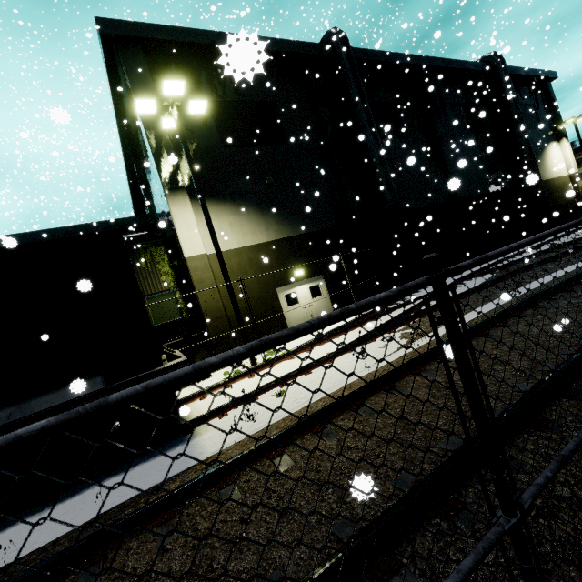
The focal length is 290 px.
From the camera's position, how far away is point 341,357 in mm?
7449

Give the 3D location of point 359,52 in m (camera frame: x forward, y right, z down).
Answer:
(18.67, 4.41, -15.32)

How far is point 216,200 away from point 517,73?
31.8m

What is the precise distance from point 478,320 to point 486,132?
85.9 ft

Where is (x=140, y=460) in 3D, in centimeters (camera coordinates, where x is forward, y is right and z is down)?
(507, -262, 295)

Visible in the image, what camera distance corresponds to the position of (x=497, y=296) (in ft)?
30.7

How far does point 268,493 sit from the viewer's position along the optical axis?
10.7ft

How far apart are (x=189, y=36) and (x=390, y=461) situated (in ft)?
61.4

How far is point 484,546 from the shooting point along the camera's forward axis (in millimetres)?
1101

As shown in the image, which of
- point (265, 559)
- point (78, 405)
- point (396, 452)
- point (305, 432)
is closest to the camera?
point (265, 559)

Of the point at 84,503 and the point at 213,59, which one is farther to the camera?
the point at 213,59

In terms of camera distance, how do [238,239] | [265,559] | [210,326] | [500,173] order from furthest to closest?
1. [500,173]
2. [238,239]
3. [210,326]
4. [265,559]

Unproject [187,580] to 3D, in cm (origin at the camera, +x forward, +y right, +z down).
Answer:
(249, -88, 248)

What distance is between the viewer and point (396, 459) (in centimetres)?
317

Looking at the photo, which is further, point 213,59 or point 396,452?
point 213,59

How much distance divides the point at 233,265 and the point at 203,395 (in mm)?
7742

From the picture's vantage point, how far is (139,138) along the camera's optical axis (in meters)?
19.2

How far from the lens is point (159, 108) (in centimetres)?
1345

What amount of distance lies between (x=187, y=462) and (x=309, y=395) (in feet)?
8.07

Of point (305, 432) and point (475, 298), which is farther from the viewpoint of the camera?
point (475, 298)

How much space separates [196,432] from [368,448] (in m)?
3.47

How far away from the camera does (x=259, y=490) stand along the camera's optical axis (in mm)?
3365

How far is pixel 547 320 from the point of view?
577 centimetres
